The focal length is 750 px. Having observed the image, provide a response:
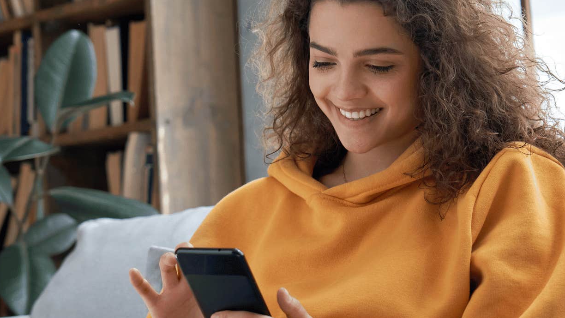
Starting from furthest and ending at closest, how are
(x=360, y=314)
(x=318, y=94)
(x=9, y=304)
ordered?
1. (x=9, y=304)
2. (x=318, y=94)
3. (x=360, y=314)

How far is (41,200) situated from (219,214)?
1.44 m

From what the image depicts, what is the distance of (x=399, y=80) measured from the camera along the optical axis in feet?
3.49

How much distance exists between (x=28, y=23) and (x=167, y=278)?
6.17 feet

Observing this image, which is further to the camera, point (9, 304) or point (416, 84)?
point (9, 304)

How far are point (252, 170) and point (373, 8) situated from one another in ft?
4.66

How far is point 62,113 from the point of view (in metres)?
2.30

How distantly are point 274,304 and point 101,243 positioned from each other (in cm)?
65

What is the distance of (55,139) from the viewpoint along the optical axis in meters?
2.49

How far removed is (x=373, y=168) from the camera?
3.85ft

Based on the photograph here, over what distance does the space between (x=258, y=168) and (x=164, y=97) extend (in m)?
0.40

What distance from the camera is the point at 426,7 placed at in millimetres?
1055

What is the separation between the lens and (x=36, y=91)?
229 centimetres

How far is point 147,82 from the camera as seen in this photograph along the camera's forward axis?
2451 mm

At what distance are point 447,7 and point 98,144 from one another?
180 centimetres

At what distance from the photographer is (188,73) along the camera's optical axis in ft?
7.66

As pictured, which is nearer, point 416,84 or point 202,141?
point 416,84

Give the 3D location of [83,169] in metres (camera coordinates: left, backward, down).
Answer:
(0.73, -2.74, 0.04)

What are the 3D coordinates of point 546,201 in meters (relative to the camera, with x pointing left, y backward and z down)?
(-0.35, -0.97, 0.06)

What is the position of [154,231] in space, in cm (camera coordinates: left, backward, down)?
(26, -154, 15)

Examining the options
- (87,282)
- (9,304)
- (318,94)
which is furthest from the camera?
(9,304)

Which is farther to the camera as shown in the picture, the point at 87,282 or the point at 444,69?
the point at 87,282

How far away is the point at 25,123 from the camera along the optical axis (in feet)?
8.83
